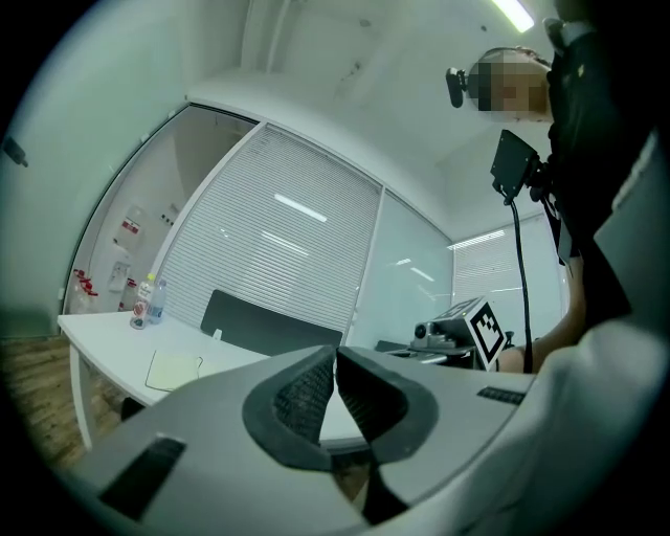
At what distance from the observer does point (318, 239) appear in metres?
1.054

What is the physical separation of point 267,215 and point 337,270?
589mm

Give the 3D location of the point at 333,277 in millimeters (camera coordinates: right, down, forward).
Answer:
(-6, 76, 1040)

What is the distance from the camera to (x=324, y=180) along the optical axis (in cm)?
117.6

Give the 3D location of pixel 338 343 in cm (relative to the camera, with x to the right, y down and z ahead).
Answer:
(2.8, 48.6, 92.9)

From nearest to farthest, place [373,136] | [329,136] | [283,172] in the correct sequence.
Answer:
[283,172] → [329,136] → [373,136]

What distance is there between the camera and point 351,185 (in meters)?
1.281

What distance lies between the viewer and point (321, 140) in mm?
1248

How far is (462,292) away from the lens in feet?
5.002

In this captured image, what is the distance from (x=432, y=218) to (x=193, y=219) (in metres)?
2.255

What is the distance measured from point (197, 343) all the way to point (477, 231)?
2.645 meters

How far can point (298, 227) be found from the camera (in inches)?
39.87

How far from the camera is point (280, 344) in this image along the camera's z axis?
2.602ft

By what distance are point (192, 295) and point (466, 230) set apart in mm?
2719

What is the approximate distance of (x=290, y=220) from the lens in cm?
100.0

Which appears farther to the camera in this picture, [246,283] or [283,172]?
[283,172]

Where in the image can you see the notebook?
(175, 370)

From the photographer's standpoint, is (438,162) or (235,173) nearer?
(235,173)
